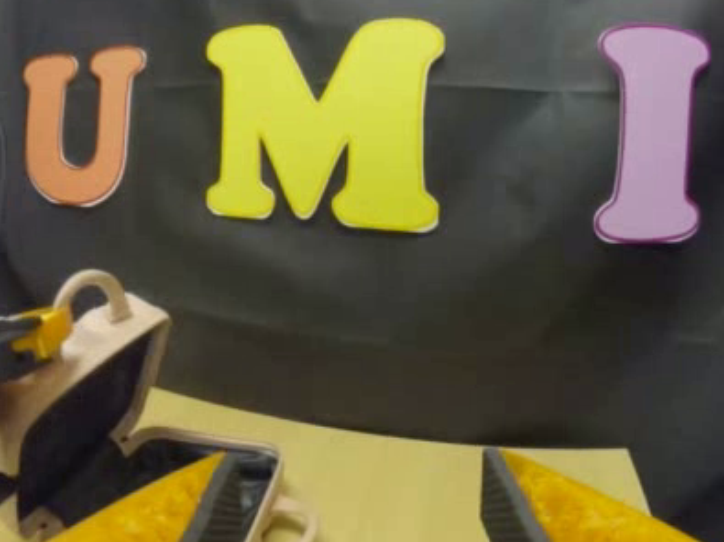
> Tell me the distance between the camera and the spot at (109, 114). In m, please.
0.954
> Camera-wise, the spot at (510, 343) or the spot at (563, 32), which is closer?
spot at (563, 32)
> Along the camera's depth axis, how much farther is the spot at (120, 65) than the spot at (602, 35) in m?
0.221
